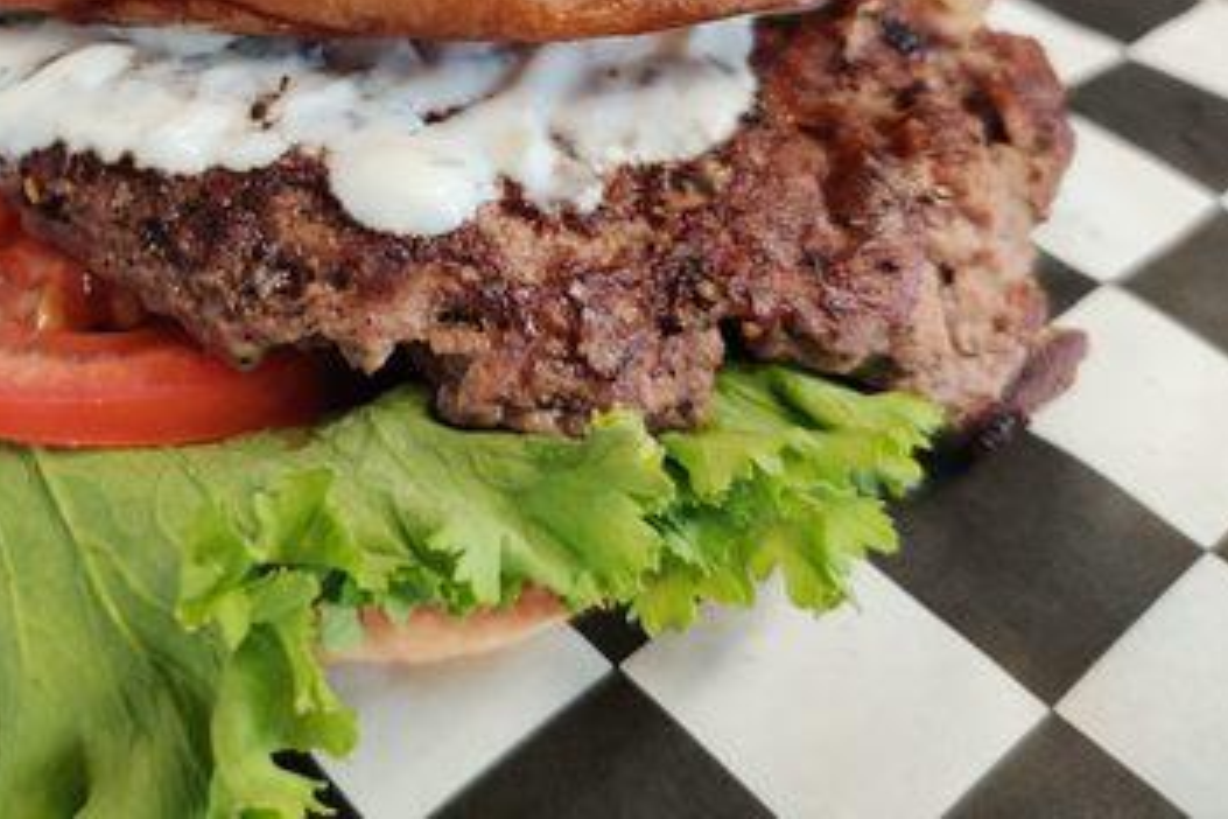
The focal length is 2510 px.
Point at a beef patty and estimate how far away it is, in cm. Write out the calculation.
Location: (669, 250)
Endpoints: (50, 239), (1047, 197)
Span in the image = √((1047 - 50)² + (239 - 197)²) = 998 px
Real span ≈ 11.1 cm
Depth = focal length · real span / span in the image = 2510 · 11.1 / 998 = 27.9 cm
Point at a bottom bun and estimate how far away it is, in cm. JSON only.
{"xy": [379, 631], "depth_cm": 27.5}
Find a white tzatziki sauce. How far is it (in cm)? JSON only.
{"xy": [348, 110], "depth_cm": 28.2}
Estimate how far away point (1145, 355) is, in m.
0.326
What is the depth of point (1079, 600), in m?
0.292
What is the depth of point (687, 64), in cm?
28.8
